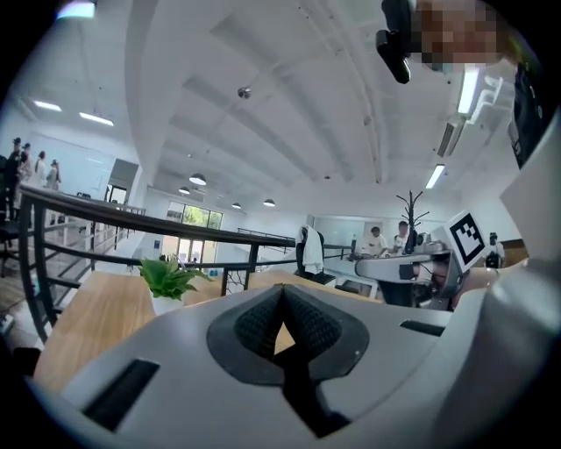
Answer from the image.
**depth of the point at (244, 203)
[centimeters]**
746.4 cm.

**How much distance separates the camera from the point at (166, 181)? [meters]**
4.801 m.

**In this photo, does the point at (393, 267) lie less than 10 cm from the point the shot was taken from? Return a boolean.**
False

